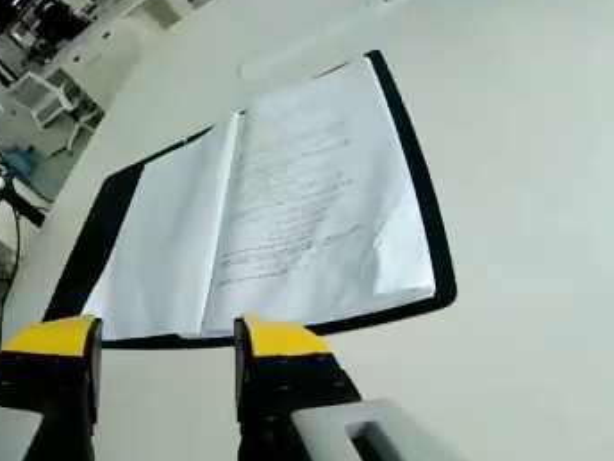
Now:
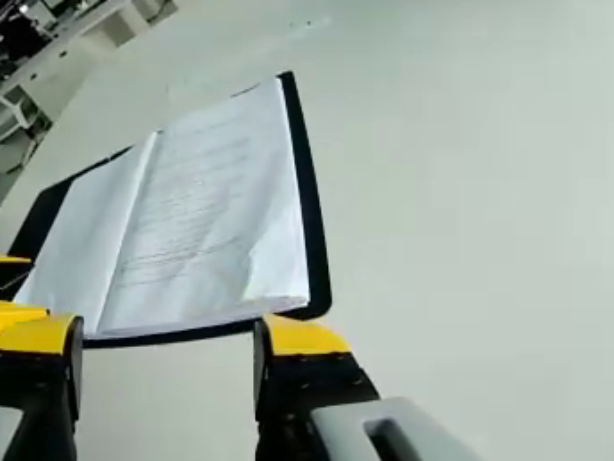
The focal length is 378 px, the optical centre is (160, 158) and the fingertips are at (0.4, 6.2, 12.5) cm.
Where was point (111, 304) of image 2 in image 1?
[216, 301]
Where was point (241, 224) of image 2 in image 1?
[359, 212]
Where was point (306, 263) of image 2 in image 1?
[428, 253]
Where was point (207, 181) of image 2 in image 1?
[310, 166]
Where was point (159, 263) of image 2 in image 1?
[271, 255]
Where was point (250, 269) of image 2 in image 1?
[377, 261]
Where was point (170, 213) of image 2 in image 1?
[273, 201]
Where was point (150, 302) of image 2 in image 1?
[266, 298]
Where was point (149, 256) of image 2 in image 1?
[256, 247]
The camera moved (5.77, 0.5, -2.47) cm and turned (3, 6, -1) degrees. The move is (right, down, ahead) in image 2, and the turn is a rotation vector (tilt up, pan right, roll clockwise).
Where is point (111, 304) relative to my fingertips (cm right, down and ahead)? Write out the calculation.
In image 1: (216, 301)
Lens distortion: too large to triangulate
Estimated depth ≈ 32.3 cm
Right of the camera ≈ -4.5 cm
Down from the camera ≈ 13.3 cm
From the fingertips = (right, down, depth) − fingertips = (-4.5, 13.3, 32.3) − (0.4, 6.2, 12.5) = (-4.9, 7.1, 19.8) cm
If I closed now, would that point be between the fingertips? no
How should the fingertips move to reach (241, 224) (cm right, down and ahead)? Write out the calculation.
In image 1: (359, 212)
Lens distortion: too large to triangulate
Estimated depth ≈ 29.8 cm
Right of the camera ≈ 6.6 cm
Down from the camera ≈ 5.3 cm
From the fingertips = (right, down, depth) − fingertips = (6.6, 5.3, 29.8) − (0.4, 6.2, 12.5) = (6.2, -0.9, 17.3) cm
If I closed now, would that point be between the fingertips? no
